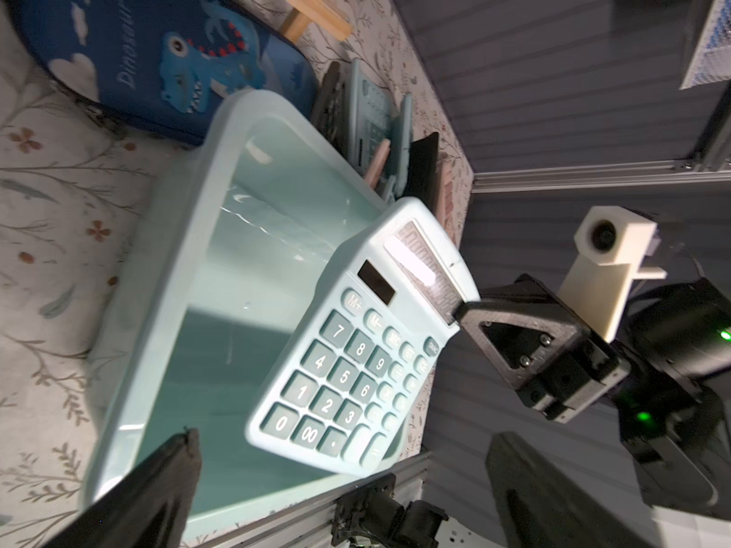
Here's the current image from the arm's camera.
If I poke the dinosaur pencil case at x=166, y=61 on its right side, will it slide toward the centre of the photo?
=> no
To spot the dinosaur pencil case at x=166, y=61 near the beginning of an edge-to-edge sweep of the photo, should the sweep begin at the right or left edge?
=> left
